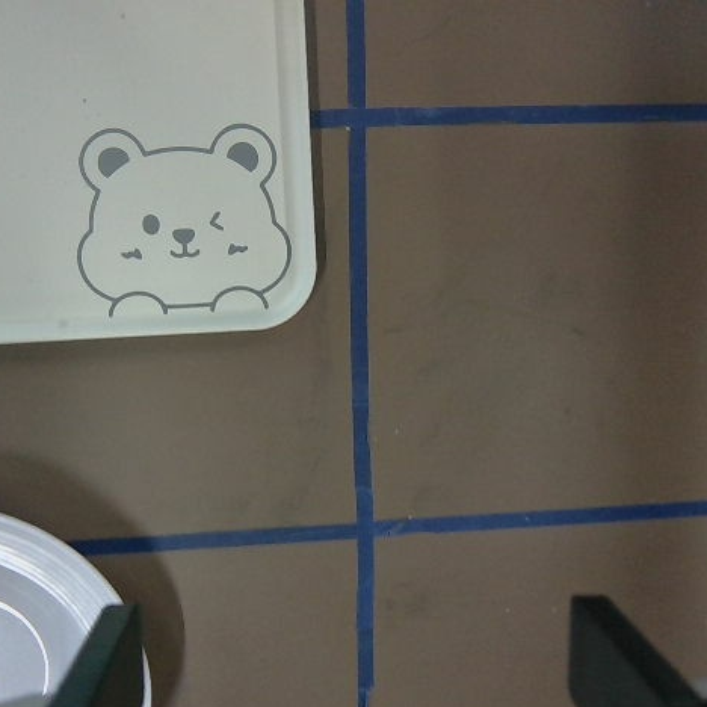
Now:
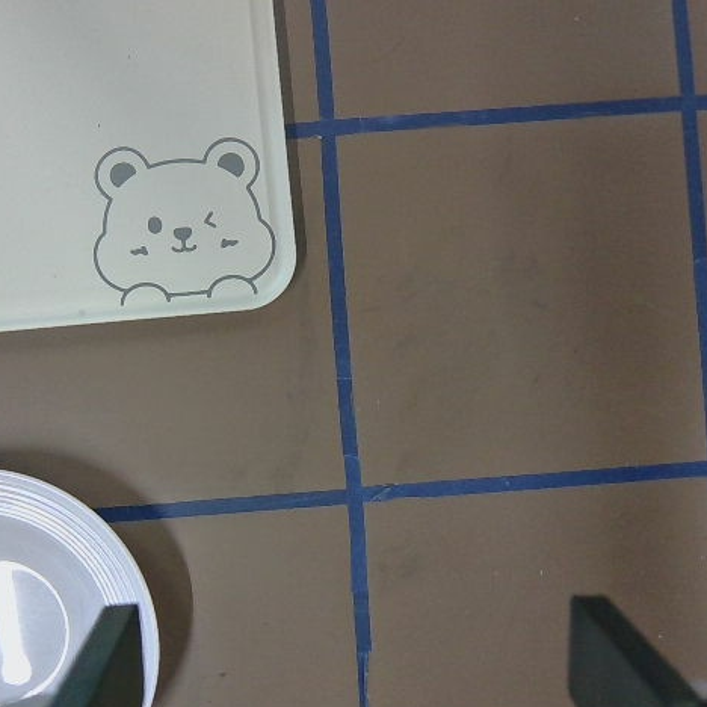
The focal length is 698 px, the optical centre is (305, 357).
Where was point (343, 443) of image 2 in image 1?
[356, 475]
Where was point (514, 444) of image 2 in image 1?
[537, 480]
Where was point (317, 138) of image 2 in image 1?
[345, 129]
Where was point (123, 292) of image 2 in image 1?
[111, 301]
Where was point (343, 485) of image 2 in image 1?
[354, 519]
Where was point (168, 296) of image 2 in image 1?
[165, 308]
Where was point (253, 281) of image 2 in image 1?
[263, 294]
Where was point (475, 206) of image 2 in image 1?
[516, 218]
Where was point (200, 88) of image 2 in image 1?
[208, 60]
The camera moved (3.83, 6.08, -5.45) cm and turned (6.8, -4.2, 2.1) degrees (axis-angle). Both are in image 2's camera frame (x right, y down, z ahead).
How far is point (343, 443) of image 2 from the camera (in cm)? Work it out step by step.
Same point in image 1: (356, 475)
Lens distortion: small
Corrected for the turn = (356, 475) rotated by (-6.8, 4.2, -2.1) degrees = (416, 561)
Shift in y = 561 - 443 = 118 px
Pixels from centre = 561 - 357 = 204 px
Depth = (focal length * move down - pixels from centre * move ahead) / shift = (698 * 6.08 - 204 * (-5.45)) / 118 = (4243.84 - (-1111.8)) / 118 = 5355.64 / 118 = 45.4 cm
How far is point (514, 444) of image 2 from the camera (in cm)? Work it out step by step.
Same point in image 1: (537, 480)
Lens distortion: small
Corrected for the turn = (537, 480) rotated by (-6.8, 4.2, -2.1) degrees = (609, 562)
Shift in y = 562 - 444 = 118 px
Pixels from centre = 562 - 357 = 205 px
Depth = (focal length * move down - pixels from centre * move ahead) / shift = (698 * 6.08 - 205 * (-5.45)) / 118 = (4243.84 - (-1117.25)) / 118 = 5361.09 / 118 = 45.4 cm
